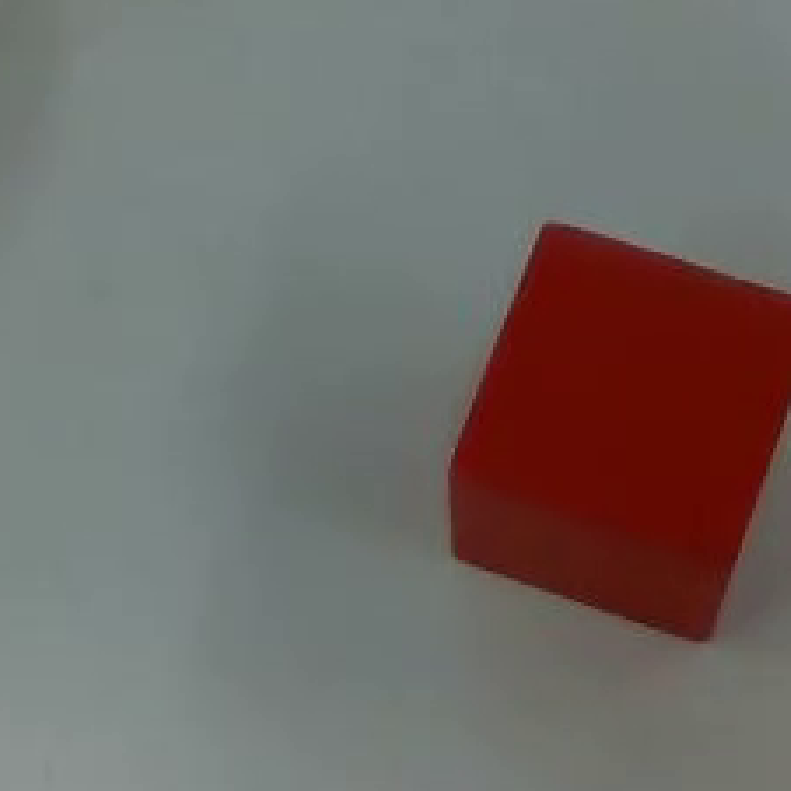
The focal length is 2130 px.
How far should the jaws open to grab the red cube at [631, 425]? Tell me briefly.
=> Something like 4.9cm.
